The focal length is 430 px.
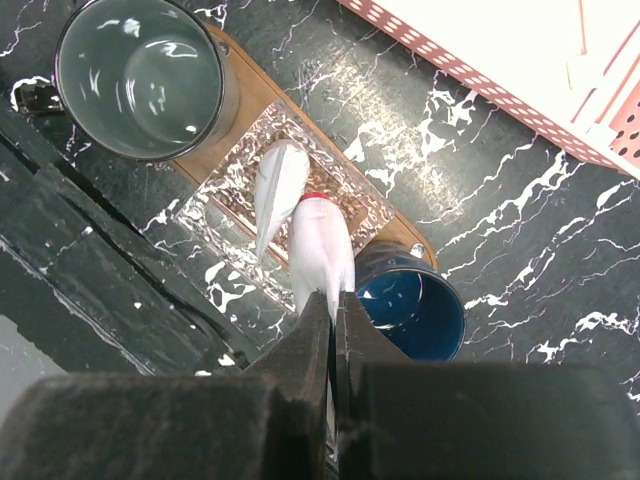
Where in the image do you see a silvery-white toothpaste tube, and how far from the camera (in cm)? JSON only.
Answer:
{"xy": [321, 251], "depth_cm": 16.7}

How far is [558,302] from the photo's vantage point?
0.41m

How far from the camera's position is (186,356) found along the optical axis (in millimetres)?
413

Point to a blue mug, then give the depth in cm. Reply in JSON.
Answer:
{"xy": [412, 313], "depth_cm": 36.5}

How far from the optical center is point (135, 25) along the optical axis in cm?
26.6

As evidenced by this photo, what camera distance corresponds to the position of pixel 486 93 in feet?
1.11

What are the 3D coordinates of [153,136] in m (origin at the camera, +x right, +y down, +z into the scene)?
(-0.120, -0.075, 0.319)

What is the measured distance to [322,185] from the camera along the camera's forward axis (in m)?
0.27

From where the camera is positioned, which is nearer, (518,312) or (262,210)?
(262,210)

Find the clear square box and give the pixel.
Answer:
(235, 193)

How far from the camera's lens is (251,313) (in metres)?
0.40

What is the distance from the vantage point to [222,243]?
0.28 metres

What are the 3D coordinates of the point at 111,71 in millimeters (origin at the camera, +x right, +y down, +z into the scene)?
(-135, -109, 286)

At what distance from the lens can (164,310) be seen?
1.316ft

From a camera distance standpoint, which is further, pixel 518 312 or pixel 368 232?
pixel 518 312

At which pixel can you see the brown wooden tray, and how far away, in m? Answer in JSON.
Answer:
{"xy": [259, 92], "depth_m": 0.326}

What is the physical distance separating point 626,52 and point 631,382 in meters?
0.33

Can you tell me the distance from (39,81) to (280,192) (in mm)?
281

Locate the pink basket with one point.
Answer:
[516, 75]

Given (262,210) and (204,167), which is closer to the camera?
(262,210)

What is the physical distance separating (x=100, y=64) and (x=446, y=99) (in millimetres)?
255

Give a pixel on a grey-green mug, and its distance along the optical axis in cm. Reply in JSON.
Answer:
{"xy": [141, 75], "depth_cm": 31.4}

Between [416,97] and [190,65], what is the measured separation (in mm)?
178
